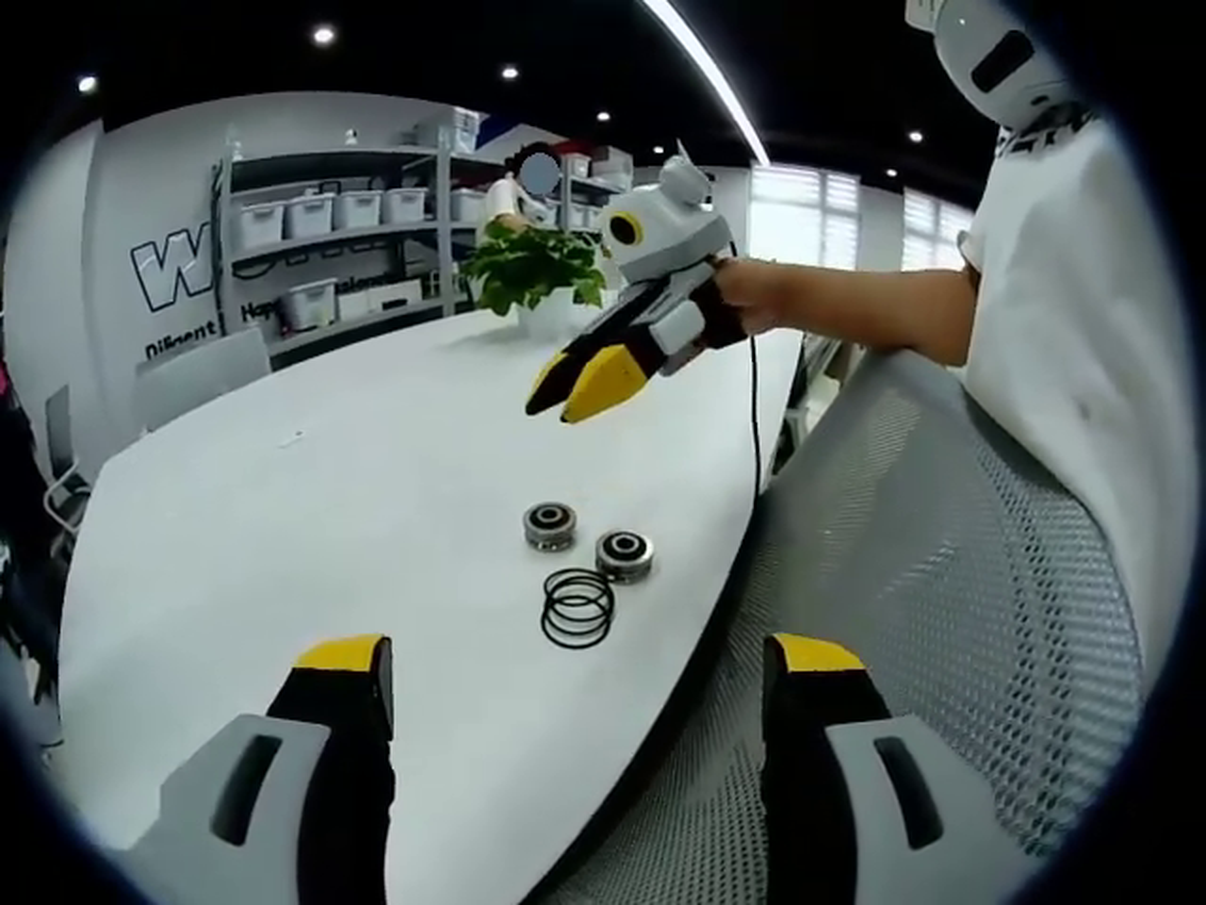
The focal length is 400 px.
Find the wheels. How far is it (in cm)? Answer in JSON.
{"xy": [553, 528], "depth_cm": 29.4}
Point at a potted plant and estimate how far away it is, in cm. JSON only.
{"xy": [534, 264], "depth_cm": 83.8}
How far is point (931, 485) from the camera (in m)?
0.15
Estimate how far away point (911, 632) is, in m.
0.11
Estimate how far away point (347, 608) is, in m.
0.23
